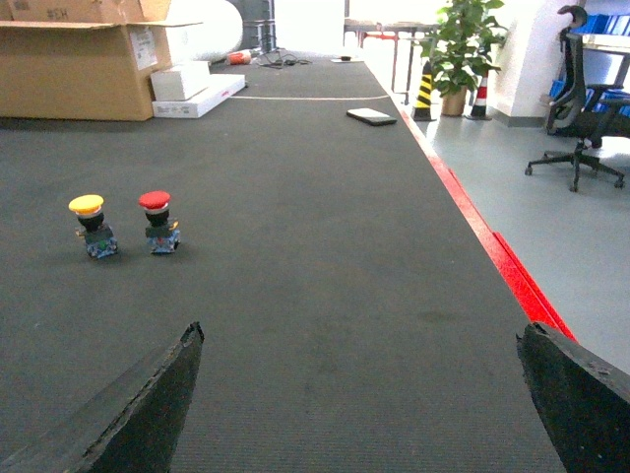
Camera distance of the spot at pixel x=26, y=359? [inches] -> 14.6 inches
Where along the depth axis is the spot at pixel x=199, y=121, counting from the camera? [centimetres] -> 113.3 centimetres
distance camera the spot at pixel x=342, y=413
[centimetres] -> 32.5 centimetres
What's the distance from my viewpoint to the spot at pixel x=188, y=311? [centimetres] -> 42.9 centimetres
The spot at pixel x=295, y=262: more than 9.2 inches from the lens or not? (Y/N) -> Y
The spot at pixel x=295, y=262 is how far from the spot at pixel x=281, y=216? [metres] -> 0.141 metres
